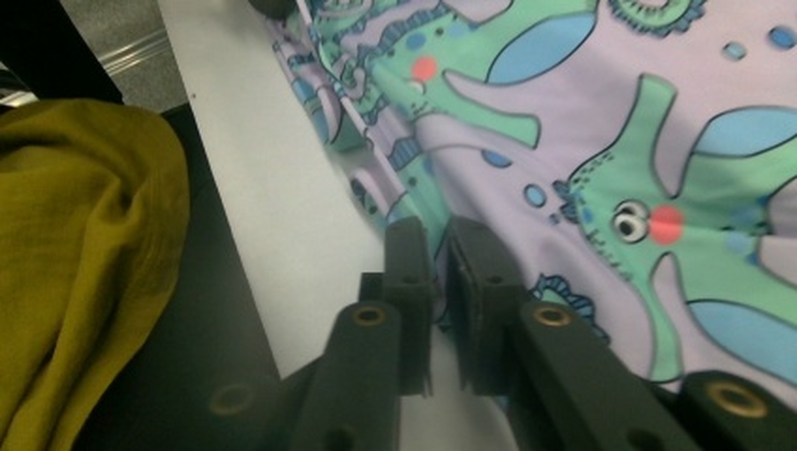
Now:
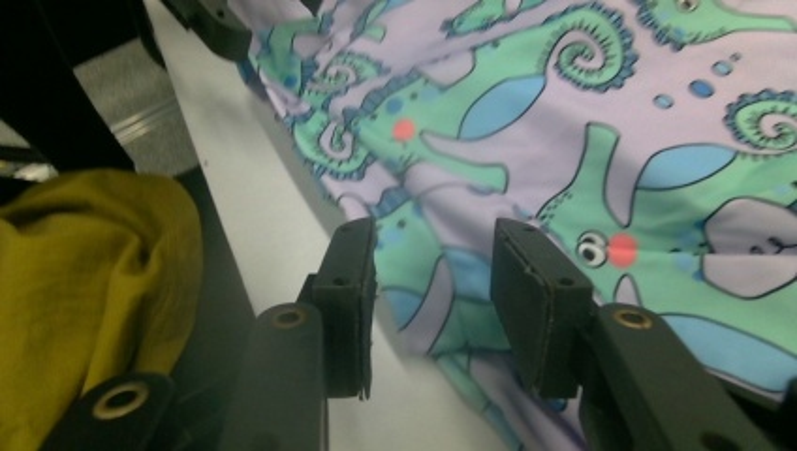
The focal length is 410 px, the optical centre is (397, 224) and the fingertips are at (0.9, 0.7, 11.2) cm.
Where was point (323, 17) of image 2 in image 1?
out of view
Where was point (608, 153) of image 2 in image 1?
[661, 111]
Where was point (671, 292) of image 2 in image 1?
[718, 275]
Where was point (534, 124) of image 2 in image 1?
[577, 72]
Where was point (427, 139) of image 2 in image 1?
[450, 81]
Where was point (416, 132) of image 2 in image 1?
[438, 72]
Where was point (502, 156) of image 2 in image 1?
[536, 107]
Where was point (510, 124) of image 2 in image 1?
[548, 70]
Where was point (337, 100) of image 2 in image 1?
[352, 38]
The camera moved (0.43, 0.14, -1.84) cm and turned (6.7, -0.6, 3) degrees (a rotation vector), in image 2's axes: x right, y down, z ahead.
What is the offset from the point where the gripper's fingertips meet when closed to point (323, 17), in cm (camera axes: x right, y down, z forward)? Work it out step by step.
In image 1: out of view, so can't triangulate
Depth by eye ≈ 21.5 cm
Right of the camera = (x − centre x) × depth / focal length = (323 − 397) × 21.5 / 410 = -3.9 cm
Down from the camera = (y − centre y) × depth / focal length = (17 − 224) × 21.5 / 410 = -10.9 cm
From the fingertips = (right, down, depth) − fingertips = (-3.9, -10.9, 21.5) − (0.9, 0.7, 11.2) = (-4.8, -11.6, 10.3) cm
Would the fingertips close on that exact spot? no
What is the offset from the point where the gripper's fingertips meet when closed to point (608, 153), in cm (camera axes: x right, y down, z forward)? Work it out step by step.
In image 1: (661, 111)
Lens distortion: small
Corrected for the turn = (661, 111) rotated by (-6.7, 0.6, -3) degrees = (655, 147)
Parallax in x = 655 − 608 = 47 px
Pixels from centre = 655 − 397 = 258 px
Depth = (focal length × move right − pixels from centre × move ahead) / parallax = (410 × 0.43 − 258 × (-1.84)) / 47 = (176.3 − (-474.72)) / 47 = 651.02 / 47 = 13.9 cm
Right of the camera = (x − centre x) × depth / focal length = (608 − 397) × 13.9 / 410 = 7.2 cm
Down from the camera = (y − centre y) × depth / focal length = (153 − 224) × 13.9 / 410 = -2.4 cm
From the fingertips = (right, down, depth) − fingertips = (7.2, -2.4, 13.9) − (0.9, 0.7, 11.2) = (6.3, -3.1, 2.7) cm
Would the fingertips close on that exact spot? no
